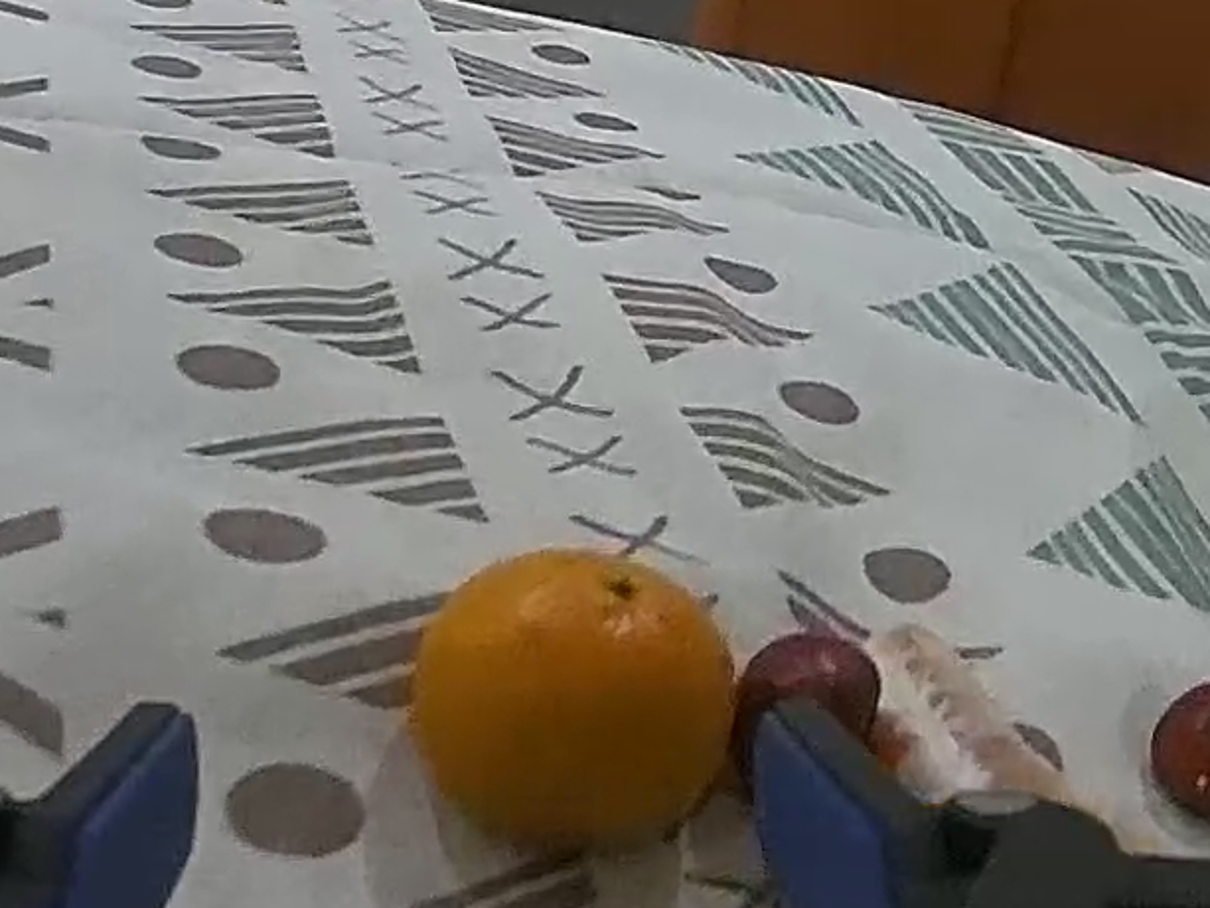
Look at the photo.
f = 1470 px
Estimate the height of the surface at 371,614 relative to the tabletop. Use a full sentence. Measured up from the tabletop, the surface at 371,614 is at 0.0 cm.
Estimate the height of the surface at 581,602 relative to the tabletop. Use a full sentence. The surface at 581,602 is 2.9 cm above the tabletop.
